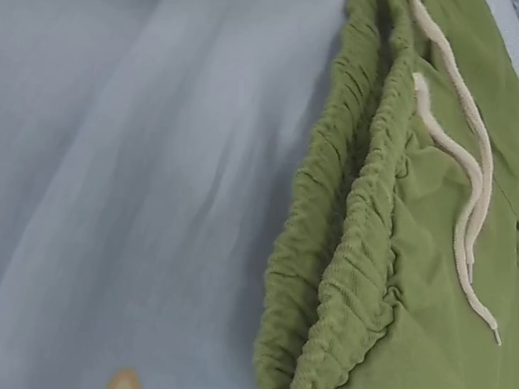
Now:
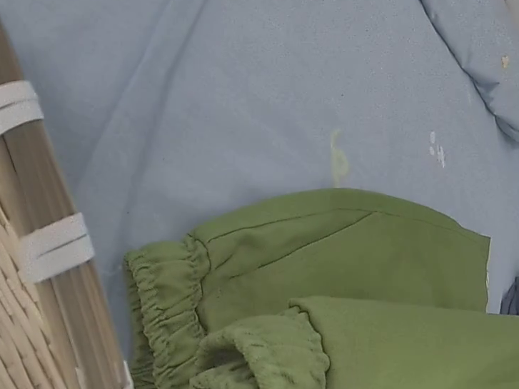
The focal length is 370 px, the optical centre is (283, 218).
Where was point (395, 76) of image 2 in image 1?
out of view
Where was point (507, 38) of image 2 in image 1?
out of view
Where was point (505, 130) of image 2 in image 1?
out of view
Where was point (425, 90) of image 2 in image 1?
out of view
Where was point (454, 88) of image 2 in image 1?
out of view
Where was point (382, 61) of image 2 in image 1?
out of view
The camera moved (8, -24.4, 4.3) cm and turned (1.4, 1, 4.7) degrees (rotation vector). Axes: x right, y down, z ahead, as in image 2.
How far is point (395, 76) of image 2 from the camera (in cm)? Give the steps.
Same point in image 1: out of view, so can't triangulate
Depth by eye ≈ 35.3 cm
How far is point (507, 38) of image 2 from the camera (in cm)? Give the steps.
Same point in image 1: out of view, so can't triangulate
Depth by eye ≈ 61.1 cm
